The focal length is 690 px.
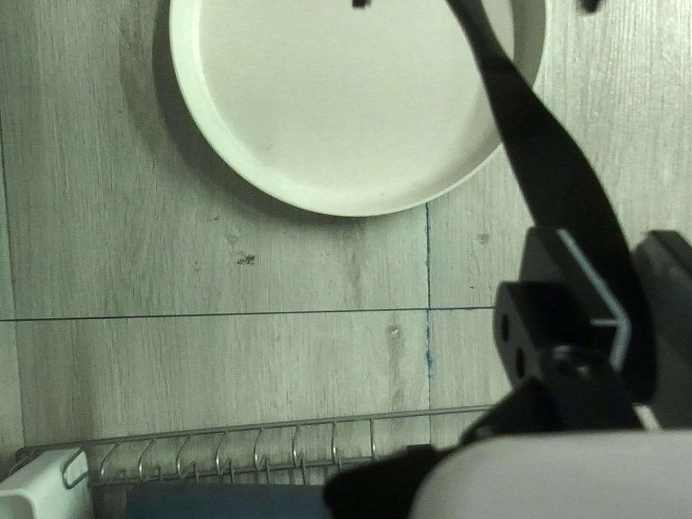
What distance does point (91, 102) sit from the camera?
1.623ft

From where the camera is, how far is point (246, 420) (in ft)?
1.668

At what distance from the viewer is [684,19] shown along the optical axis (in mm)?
481

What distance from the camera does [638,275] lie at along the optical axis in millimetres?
152

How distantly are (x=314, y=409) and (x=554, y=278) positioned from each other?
15.30 inches

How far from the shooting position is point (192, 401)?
509 millimetres

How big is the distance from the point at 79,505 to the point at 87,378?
90mm

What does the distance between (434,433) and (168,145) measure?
0.929 feet

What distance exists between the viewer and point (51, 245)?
1.650ft

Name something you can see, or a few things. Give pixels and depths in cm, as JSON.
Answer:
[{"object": "black utensil", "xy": [537, 143], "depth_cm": 17.4}, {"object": "plate", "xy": [330, 90], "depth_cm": 48.6}]

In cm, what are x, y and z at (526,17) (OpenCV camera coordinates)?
(12.0, -16.1, 47.2)

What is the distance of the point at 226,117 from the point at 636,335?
0.384 metres

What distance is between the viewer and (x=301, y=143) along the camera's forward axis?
0.488m

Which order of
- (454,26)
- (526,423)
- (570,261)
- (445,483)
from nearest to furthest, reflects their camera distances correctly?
1. (445,483)
2. (526,423)
3. (570,261)
4. (454,26)

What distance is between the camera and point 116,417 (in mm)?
511

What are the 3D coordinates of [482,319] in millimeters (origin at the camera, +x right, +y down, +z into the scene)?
(98, 43, 499)

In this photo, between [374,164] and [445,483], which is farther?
[374,164]

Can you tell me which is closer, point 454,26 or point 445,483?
point 445,483
